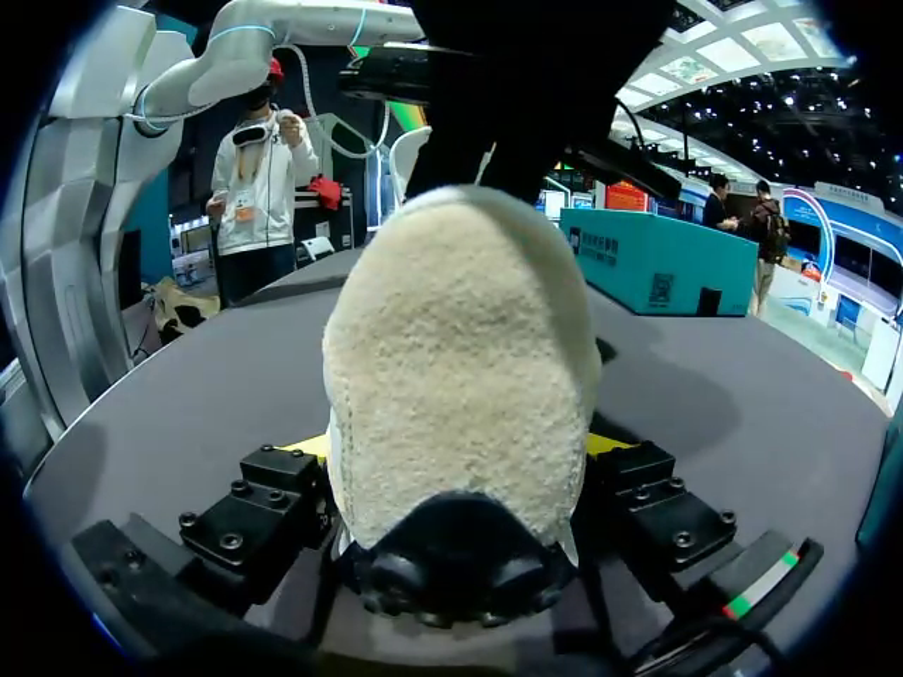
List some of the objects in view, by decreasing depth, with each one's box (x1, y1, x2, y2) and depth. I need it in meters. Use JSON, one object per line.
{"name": "red bag", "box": [309, 175, 341, 212], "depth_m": 2.016}
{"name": "teal cardboard box", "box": [560, 209, 758, 316], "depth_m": 0.333}

